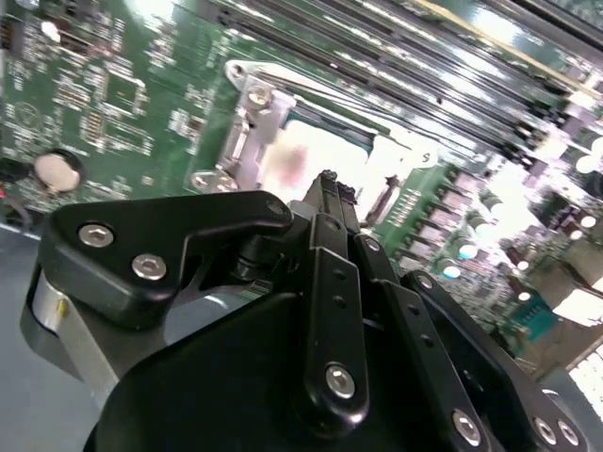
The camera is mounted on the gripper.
<question>Tell me the distance between the camera and the point at x=214, y=60. [mm]</question>
<answer>158</answer>
<question>From where this photo was taken, how far away is the point at x=293, y=381? [mm]</question>
<answer>64</answer>
<question>Which is farther from the spot the photo was taken from, the point at x=345, y=306 or the point at x=490, y=298?</question>
<answer>point at x=490, y=298</answer>
<question>Quick check: how far is the point at x=37, y=386 from the point at x=345, y=306? [mm]</question>
<answer>266</answer>
<question>depth of the point at x=169, y=209
[mm]</question>
<answer>89</answer>
<question>Which is farther away in this picture, the point at x=37, y=386 or the point at x=247, y=213?</question>
<answer>point at x=37, y=386</answer>
